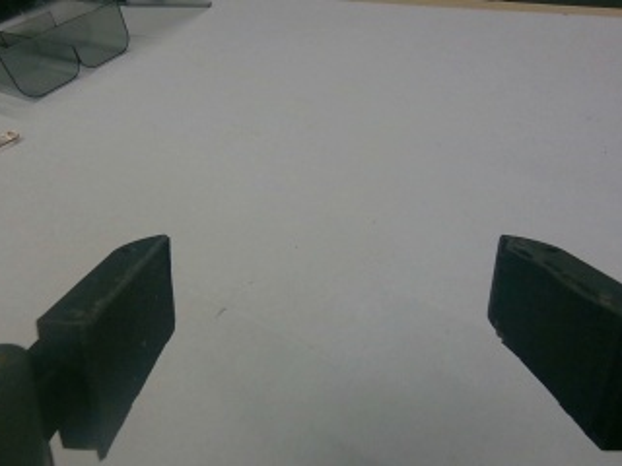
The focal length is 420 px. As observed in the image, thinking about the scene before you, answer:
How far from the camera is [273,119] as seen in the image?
0.289 metres

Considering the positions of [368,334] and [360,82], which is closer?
[368,334]

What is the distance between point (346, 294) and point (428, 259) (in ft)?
0.134

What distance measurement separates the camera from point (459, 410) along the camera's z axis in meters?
0.140

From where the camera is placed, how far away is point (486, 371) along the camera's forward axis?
14.9 cm

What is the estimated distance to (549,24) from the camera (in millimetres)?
364

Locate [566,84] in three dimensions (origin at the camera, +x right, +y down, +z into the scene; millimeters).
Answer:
(171, -100, 288)

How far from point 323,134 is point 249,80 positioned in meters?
0.109

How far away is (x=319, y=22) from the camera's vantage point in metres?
0.421

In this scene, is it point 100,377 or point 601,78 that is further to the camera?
point 601,78

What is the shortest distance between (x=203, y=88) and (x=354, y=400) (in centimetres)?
27.8

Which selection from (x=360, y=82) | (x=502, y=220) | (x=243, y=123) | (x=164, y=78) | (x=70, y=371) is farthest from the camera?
(x=164, y=78)

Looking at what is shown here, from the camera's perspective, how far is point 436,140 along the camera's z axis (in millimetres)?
254

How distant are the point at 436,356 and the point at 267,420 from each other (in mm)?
64

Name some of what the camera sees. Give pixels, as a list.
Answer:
- smoky clear compartment box (26,37)

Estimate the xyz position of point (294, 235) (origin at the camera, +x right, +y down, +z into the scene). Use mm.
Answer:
(-8, 1, 205)

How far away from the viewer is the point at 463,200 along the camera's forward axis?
0.213 m

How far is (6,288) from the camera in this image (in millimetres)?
195
